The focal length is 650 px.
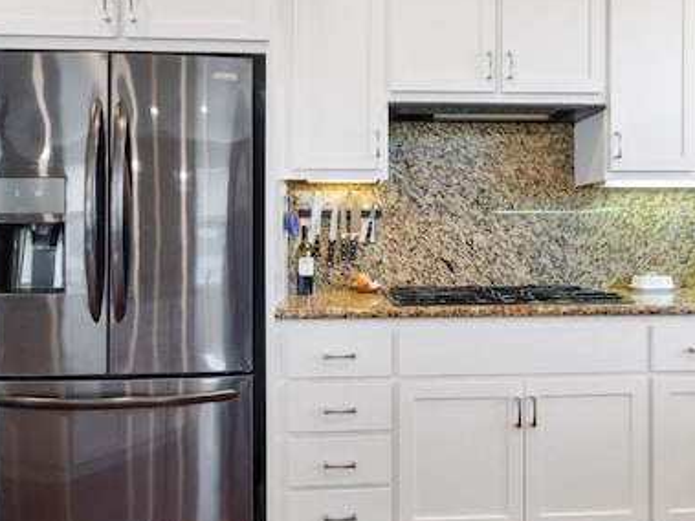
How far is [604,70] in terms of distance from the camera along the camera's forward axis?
102 inches

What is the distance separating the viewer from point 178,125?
6.86 feet

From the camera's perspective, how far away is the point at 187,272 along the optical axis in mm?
2098

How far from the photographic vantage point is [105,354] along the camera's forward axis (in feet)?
6.84

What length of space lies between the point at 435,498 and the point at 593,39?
6.10 ft

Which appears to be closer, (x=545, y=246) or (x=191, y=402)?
(x=191, y=402)

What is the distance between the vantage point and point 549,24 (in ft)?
8.38

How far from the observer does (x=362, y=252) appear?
2.90m

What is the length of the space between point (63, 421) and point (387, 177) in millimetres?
1553

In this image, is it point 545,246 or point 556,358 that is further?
point 545,246

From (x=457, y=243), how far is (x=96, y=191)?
5.09 feet

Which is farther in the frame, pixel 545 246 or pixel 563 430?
pixel 545 246

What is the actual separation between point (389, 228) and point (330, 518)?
125cm

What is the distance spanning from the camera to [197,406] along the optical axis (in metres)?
2.11

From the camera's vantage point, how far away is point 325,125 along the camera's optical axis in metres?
2.53

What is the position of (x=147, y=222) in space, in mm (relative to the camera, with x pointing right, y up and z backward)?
(-637, 120, -2085)

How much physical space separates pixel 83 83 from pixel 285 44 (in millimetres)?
788

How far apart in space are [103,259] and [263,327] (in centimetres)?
55

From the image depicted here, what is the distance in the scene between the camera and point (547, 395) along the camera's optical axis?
7.49 ft

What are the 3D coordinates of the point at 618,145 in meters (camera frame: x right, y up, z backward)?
(1.09, 0.46, -2.59)

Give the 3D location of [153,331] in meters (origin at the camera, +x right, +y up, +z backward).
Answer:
(-0.62, -0.23, -2.09)
